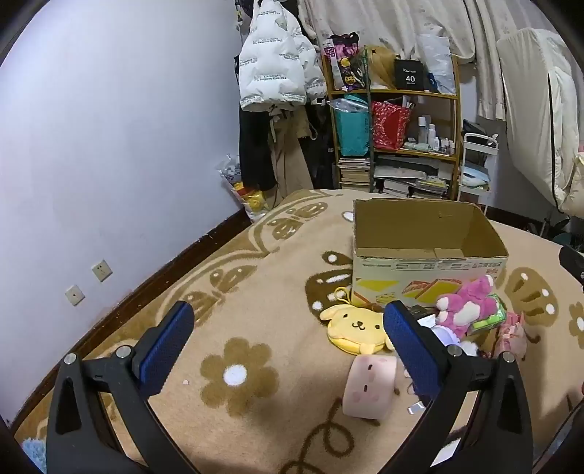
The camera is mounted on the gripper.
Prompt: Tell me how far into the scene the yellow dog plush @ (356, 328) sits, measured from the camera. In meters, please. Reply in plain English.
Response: From the lens, the yellow dog plush @ (356, 328) is about 0.26 meters away.

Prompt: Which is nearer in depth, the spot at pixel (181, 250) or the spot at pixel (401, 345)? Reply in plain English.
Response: When the spot at pixel (181, 250) and the spot at pixel (401, 345) are compared by distance to the camera, the closer is the spot at pixel (401, 345).

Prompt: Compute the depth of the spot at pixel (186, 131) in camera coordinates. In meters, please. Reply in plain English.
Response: In camera coordinates, the spot at pixel (186, 131) has a depth of 1.01 meters.

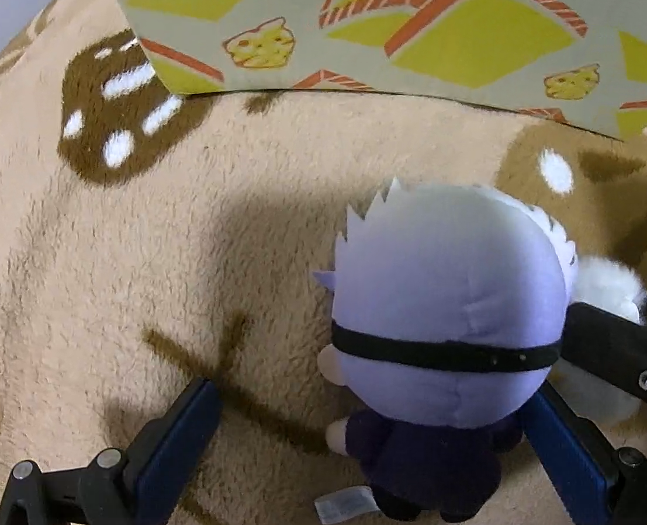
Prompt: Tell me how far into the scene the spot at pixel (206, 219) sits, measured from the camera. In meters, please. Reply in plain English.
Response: From the lens, the spot at pixel (206, 219) is about 0.13 meters away.

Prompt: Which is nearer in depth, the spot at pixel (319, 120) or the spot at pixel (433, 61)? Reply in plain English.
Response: When the spot at pixel (319, 120) and the spot at pixel (433, 61) are compared by distance to the camera, the closer is the spot at pixel (433, 61).

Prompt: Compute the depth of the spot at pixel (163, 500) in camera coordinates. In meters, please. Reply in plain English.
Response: In camera coordinates, the spot at pixel (163, 500) has a depth of 0.07 meters.

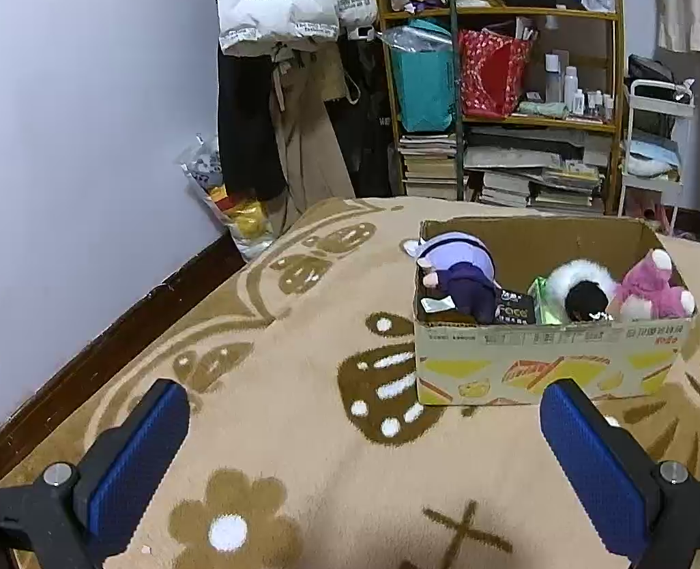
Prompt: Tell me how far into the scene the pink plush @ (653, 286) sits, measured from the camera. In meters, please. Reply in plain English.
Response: From the lens, the pink plush @ (653, 286) is about 0.27 meters away.

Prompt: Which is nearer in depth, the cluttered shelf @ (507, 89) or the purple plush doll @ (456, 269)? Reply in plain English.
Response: When the cluttered shelf @ (507, 89) and the purple plush doll @ (456, 269) are compared by distance to the camera, the closer is the purple plush doll.

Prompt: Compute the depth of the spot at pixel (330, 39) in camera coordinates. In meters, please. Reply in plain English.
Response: In camera coordinates, the spot at pixel (330, 39) has a depth of 0.90 meters.

